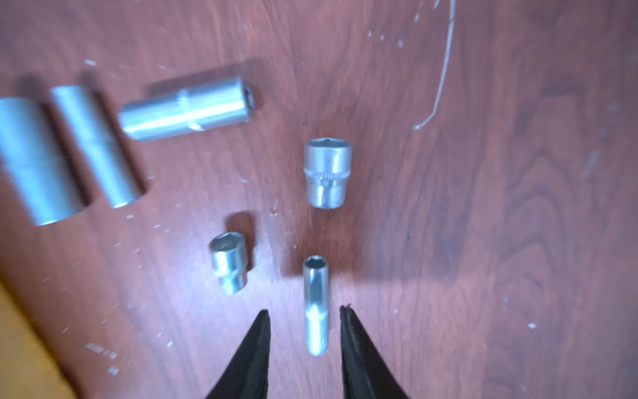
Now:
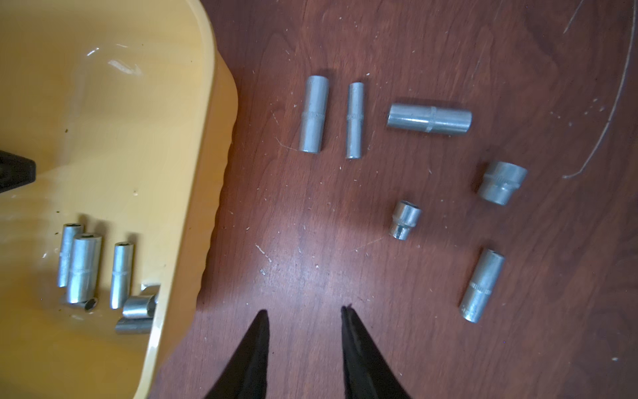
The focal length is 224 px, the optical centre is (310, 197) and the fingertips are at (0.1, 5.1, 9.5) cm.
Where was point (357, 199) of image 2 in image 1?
[171, 248]
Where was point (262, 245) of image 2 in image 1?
[95, 342]
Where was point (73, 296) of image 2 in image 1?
out of view
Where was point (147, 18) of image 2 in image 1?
out of view
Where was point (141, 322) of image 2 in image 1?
out of view
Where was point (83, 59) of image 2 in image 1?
out of view
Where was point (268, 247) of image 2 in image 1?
[104, 341]
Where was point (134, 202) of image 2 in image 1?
out of view
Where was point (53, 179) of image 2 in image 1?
out of view
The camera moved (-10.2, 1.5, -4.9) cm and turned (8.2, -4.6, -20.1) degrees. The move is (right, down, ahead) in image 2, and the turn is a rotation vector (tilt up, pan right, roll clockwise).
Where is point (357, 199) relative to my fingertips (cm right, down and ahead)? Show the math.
In image 1: (171, 248)
Lens distortion: small
With the camera's turn undone = (171, 248) rotated by (-8.2, 4.6, 20.1) degrees = (177, 231)
Disparity in x = 177 − 357 = -180 px
Pixels from centre = 177 − 310 = -133 px
Depth = (focal length × move right − pixels from centre × move ahead) / disparity = (224 × (-10.2) − (-133) × (-4.9)) / (-180) = (-2284.8 − 651.7) / (-180) = -2936.5 / (-180) = 16.3 cm
Right of the camera = (x − centre x) × depth / focal length = (357 − 310) × 16.3 / 224 = 3.4 cm
Down from the camera = (y − centre y) × depth / focal length = (199 − 197) × 16.3 / 224 = 0.1 cm
Offset = (right, down, depth) − fingertips = (3.4, 0.1, 16.3) − (0.1, 5.1, 9.5) = (3.3, -5.0, 6.8) cm
Is that point where the fingertips would close? no
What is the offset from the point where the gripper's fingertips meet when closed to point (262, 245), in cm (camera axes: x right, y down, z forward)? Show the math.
In image 1: (95, 342)
Lens distortion: small
With the camera's turn undone = (95, 342) rotated by (-8.2, 4.6, 20.1) degrees = (71, 293)
Disparity in x = 71 − 262 = -191 px
Pixels from centre = 71 − 310 = -239 px
Depth = (focal length × move right − pixels from centre × move ahead) / disparity = (224 × (-10.2) − (-239) × (-4.9)) / (-191) = (-2284.8 − 1171.1) / (-191) = -3455.9 / (-191) = 18.1 cm
Right of the camera ≈ -3.9 cm
Down from the camera ≈ 3.6 cm
Offset = (right, down, depth) − fingertips = (-3.9, 3.6, 18.1) − (0.1, 5.1, 9.5) = (-4.0, -1.5, 8.6) cm
Is that point where the fingertips would close? no
